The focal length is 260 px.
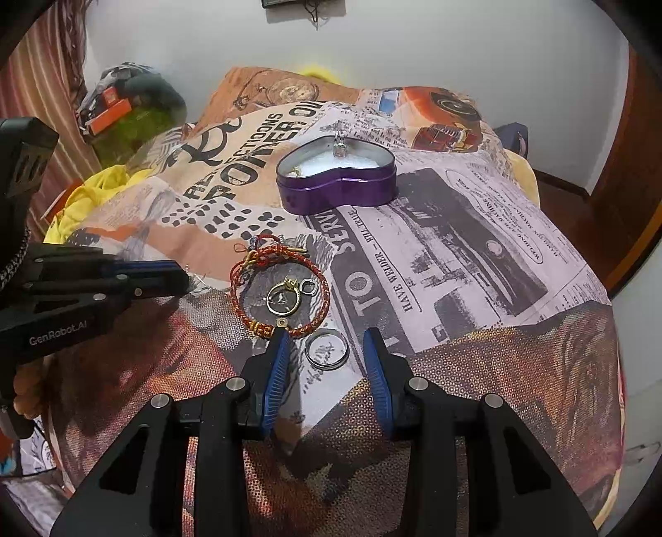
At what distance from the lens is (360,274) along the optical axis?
5.94 inches

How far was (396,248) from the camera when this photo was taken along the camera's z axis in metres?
0.160

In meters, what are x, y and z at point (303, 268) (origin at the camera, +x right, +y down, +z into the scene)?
(-0.012, -0.003, 0.160)

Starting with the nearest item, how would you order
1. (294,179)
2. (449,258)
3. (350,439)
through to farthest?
(350,439) < (449,258) < (294,179)

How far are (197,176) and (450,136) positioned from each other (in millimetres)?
368

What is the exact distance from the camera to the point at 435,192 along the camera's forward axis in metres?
0.202

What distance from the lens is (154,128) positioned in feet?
3.934

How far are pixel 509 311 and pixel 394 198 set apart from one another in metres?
0.131

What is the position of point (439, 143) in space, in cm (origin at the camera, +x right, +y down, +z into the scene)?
(17.3, -19.2, 31.5)

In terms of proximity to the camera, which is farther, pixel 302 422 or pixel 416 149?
pixel 416 149

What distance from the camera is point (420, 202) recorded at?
7.69 inches

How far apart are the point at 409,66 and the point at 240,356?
1.459 meters

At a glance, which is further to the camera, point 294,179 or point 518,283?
point 294,179

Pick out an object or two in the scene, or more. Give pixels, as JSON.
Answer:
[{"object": "gold ring", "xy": [284, 300]}, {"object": "silver ring", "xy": [327, 350]}]

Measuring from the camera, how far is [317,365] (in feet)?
0.385

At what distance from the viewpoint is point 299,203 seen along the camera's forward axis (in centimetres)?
19.7

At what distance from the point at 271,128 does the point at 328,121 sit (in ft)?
0.266

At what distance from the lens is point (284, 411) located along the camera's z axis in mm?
102
